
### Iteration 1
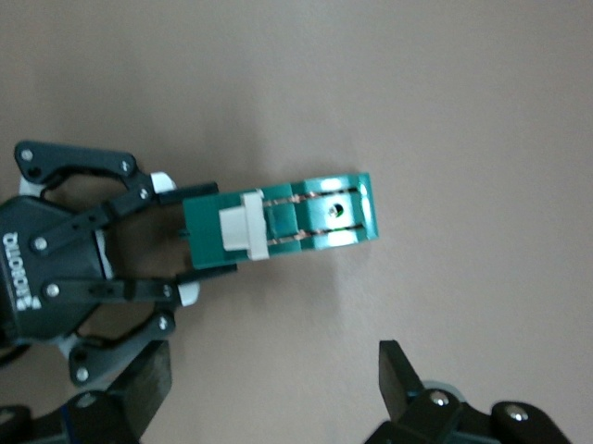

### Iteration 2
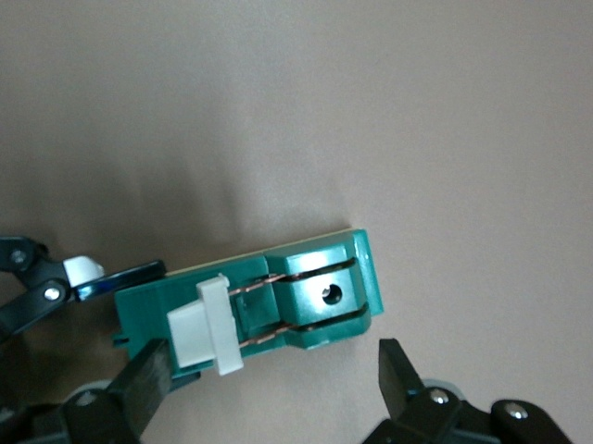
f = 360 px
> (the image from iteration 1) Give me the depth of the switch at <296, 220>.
8.5 inches
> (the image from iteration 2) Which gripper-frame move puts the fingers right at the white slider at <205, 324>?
left 1.1 inches, up 0.8 inches, back 0.7 inches
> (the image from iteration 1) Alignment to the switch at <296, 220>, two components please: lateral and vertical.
right 0.4 inches, up 2.2 inches
